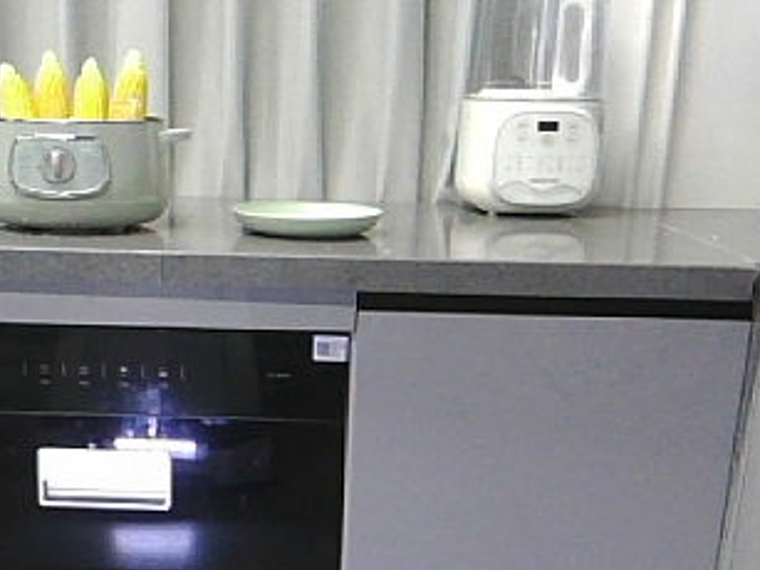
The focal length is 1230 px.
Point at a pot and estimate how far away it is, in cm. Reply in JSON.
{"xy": [55, 174], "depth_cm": 145.0}
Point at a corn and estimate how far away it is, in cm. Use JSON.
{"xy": [87, 87], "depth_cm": 161.7}
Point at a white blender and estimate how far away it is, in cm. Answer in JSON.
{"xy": [528, 154], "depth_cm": 175.7}
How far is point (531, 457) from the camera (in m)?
1.467
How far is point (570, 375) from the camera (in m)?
1.433
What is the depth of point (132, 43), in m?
1.904
